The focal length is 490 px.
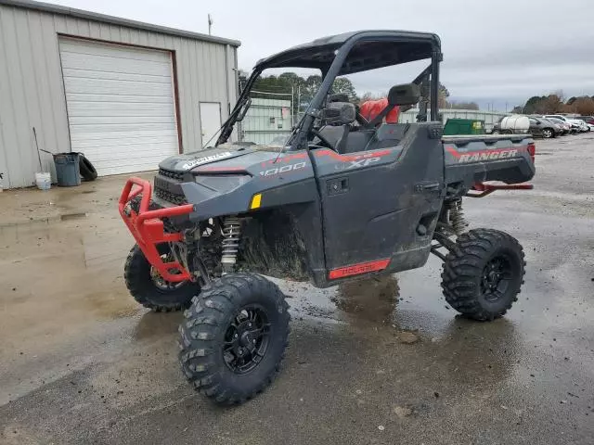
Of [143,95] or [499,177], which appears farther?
[143,95]

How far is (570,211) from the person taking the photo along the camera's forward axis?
9008 millimetres

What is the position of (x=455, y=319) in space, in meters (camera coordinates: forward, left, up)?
(4.38, -1.40, -0.86)

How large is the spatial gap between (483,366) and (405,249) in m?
1.03

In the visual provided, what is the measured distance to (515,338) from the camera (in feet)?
13.1

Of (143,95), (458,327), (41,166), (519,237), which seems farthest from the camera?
(143,95)

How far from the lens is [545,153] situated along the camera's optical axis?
21.4m

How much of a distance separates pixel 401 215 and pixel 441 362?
3.69ft

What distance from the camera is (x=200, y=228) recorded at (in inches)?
138

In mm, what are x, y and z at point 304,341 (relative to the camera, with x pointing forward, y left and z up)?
(4012, -64, -967)

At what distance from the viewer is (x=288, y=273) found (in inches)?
148

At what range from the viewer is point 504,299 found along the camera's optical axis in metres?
4.36

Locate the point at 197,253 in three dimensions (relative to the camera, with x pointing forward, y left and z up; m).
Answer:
(3.63, 0.73, -0.23)

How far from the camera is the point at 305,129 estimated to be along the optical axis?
3424 millimetres

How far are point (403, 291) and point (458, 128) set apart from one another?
483 inches

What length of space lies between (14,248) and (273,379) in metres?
5.14

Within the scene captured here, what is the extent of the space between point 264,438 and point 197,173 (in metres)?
1.69

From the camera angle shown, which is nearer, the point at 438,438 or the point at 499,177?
the point at 438,438

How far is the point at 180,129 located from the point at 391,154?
13220 mm

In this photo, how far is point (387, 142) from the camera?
3.88 meters

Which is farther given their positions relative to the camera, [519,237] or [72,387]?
[519,237]

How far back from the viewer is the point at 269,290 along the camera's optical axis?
3.20m

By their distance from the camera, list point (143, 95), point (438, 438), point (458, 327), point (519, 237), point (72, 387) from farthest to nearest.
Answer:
point (143, 95)
point (519, 237)
point (458, 327)
point (72, 387)
point (438, 438)
